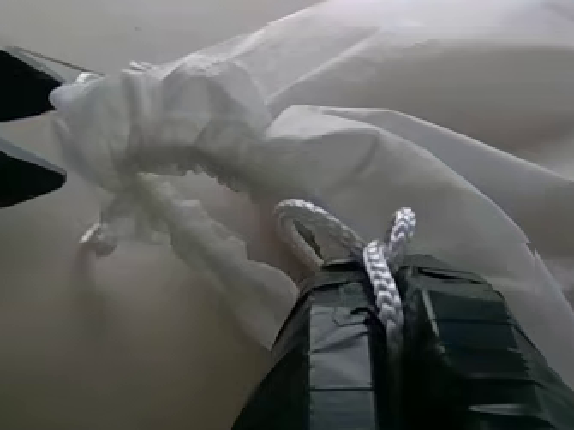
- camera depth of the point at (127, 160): 16.0 cm
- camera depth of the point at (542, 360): 6.9 cm
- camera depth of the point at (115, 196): 17.1 cm
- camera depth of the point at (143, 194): 16.5 cm
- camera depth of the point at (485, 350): 6.7 cm
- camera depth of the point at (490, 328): 7.0 cm
